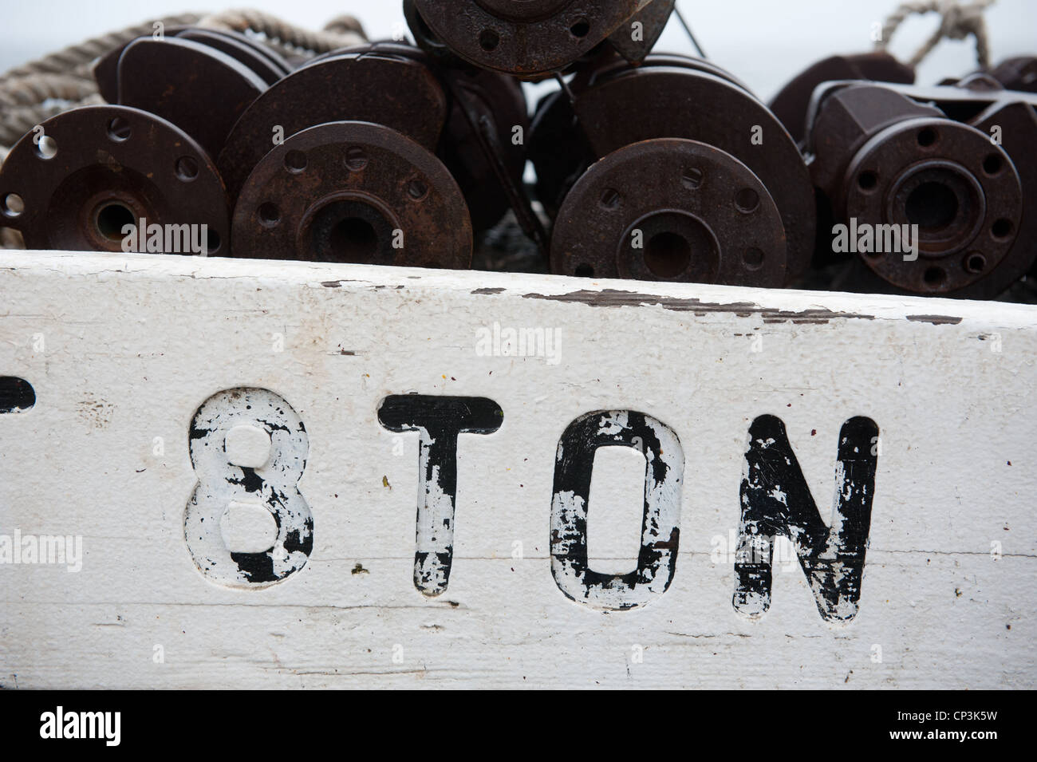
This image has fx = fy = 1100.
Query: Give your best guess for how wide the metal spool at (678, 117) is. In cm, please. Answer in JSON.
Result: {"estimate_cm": 20.0}
